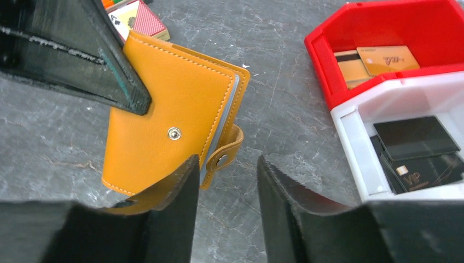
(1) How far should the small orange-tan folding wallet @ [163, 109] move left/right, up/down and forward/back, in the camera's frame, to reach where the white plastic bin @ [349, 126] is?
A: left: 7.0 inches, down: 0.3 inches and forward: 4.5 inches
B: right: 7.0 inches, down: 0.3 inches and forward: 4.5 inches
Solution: B: right: 7.0 inches, down: 0.3 inches and forward: 4.5 inches
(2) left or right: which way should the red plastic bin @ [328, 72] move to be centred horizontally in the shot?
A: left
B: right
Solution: A: left
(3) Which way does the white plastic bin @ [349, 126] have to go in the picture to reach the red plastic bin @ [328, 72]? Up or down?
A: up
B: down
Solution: A: up
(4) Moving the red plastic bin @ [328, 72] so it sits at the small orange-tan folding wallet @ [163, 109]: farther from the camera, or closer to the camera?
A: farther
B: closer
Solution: B: closer
